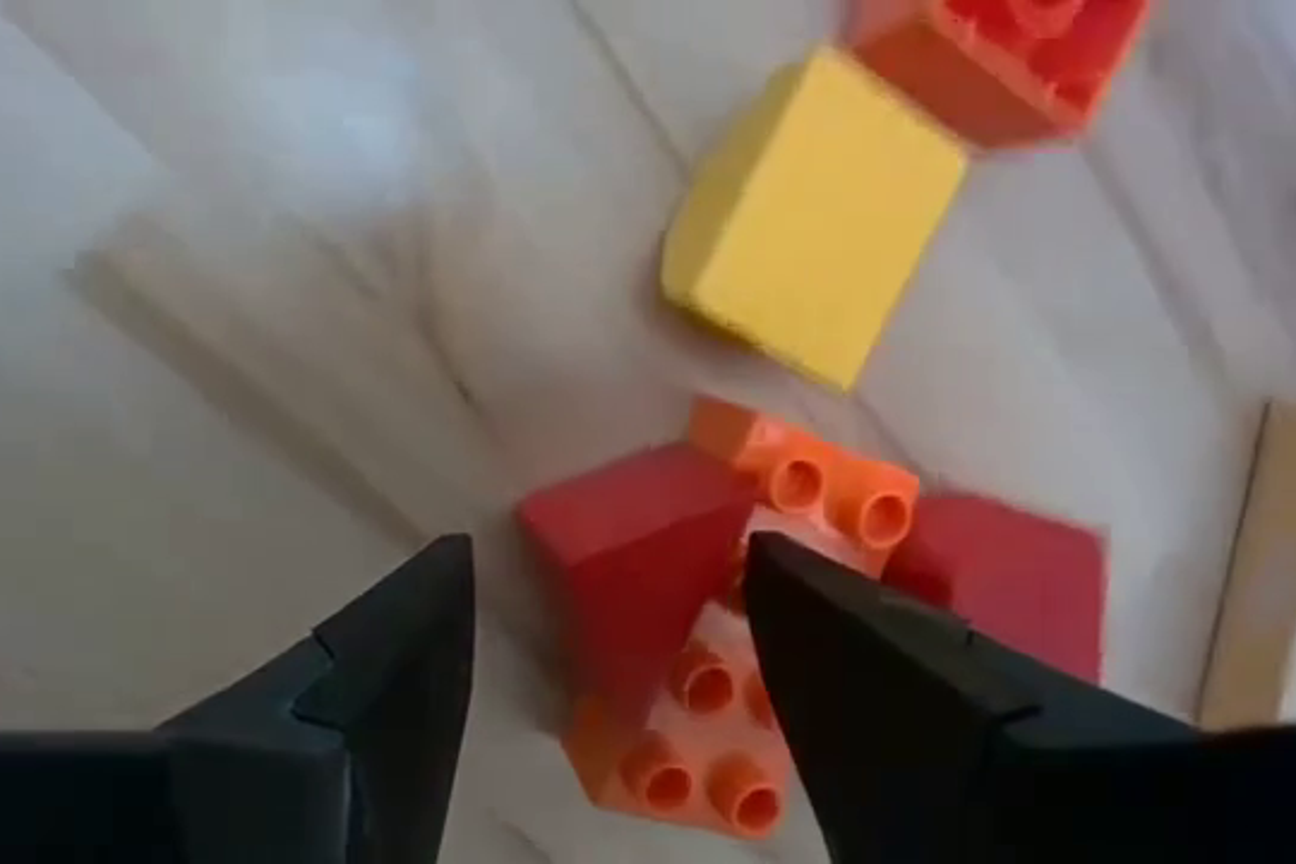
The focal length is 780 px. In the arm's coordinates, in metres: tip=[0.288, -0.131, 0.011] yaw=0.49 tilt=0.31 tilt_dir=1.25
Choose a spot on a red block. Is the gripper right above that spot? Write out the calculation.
Red block: pixel (637, 565)
Going straight down, the gripper lands at: (628, 568)
Offset right in the picture ≈ -0.001 m
Offset up in the picture ≈ 0.002 m
Picture right, in the arm's axes = (cos(yaw), sin(yaw)) = (cos(0.49), sin(0.49)) = (0.882, 0.471)
Picture up, in the arm's axes = (-sin(yaw), cos(yaw)) = (-0.471, 0.882)
Move = offset right * picture right + offset up * picture up = -0.001 * (0.882, 0.471) + 0.002 * (-0.471, 0.882) = (-0.002, 0.001) m
Target = tip + move = (0.288, -0.131) + (-0.002, 0.001) = (0.286, -0.130) m
Distance to move = sqrt((-0.002)^2 + 0.001^2) = 0.002 m
Lined up (within 0.02 m)? 0.002 < 0.02, so yes
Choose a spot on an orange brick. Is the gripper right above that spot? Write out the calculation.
Orange brick: pixel (728, 709)
Going straight down, the gripper lands at: (628, 568)
Offset right in the picture ≈ 0.014 m
Offset up in the picture ≈ -0.021 m
Picture right, in the arm's axes = (cos(yaw), sin(yaw)) = (cos(0.49), sin(0.49)) = (0.882, 0.471)
Picture up, in the arm's axes = (-sin(yaw), cos(yaw)) = (-0.471, 0.882)
Move = offset right * picture right + offset up * picture up = 0.014 * (0.882, 0.471) + (-0.021) * (-0.471, 0.882) = (0.022, -0.012) m
Target = tip + move = (0.288, -0.131) + (0.022, -0.012) = (0.310, -0.143) m
Distance to move = sqrt(0.022^2 + (-0.012)^2) = 0.025 m
Lined up (within 0.02 m)? 0.025 >= 0.02, so no
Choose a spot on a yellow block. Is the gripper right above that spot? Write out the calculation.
Yellow block: pixel (814, 217)
Going straight down, the gripper lands at: (628, 568)
Offset right in the picture ≈ 0.025 m
Offset up in the picture ≈ 0.048 m
Picture right, in the arm's axes = (cos(yaw), sin(yaw)) = (cos(0.49), sin(0.49)) = (0.882, 0.471)
Picture up, in the arm's axes = (-sin(yaw), cos(yaw)) = (-0.471, 0.882)
Move = offset right * picture right + offset up * picture up = 0.025 * (0.882, 0.471) + 0.048 * (-0.471, 0.882) = (-0.001, 0.054) m
Target = tip + move = (0.288, -0.131) + (-0.001, 0.054) = (0.287, -0.077) m
Distance to move = sqrt((-0.001)^2 + 0.054^2) = 0.054 m
Lined up (within 0.02 m)? 0.054 >= 0.02, so no
